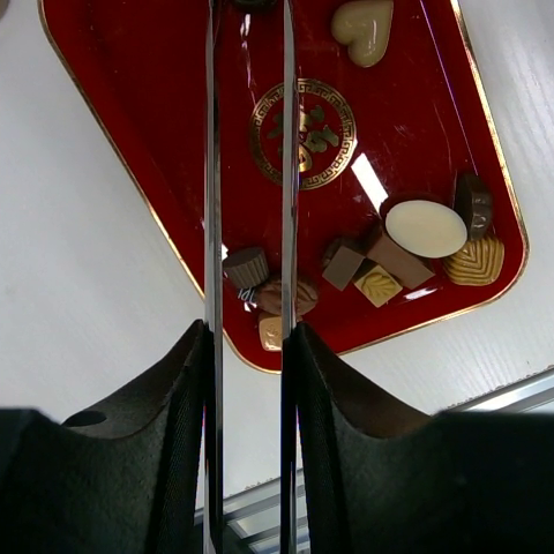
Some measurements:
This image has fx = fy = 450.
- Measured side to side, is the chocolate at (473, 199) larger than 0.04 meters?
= no
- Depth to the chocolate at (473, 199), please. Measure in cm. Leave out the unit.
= 21.8
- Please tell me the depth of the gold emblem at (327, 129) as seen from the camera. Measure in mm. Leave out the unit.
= 228
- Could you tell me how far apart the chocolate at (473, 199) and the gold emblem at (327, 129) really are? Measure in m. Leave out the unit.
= 0.079
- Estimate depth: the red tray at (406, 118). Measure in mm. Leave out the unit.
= 222
